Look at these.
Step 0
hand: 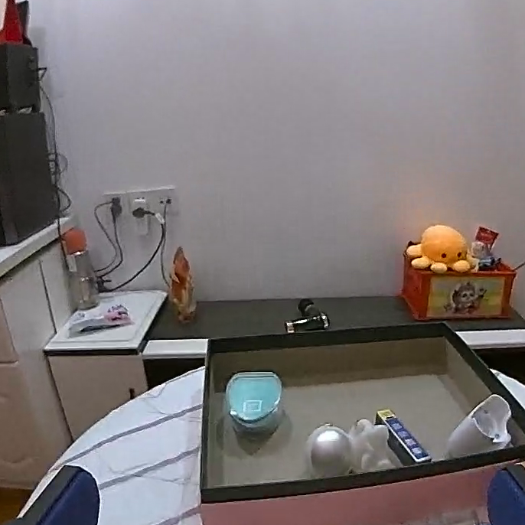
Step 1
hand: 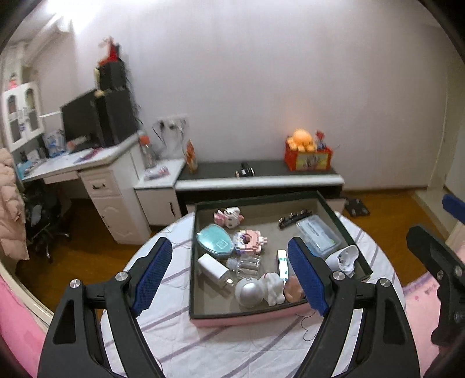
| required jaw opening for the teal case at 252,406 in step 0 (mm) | 53 |
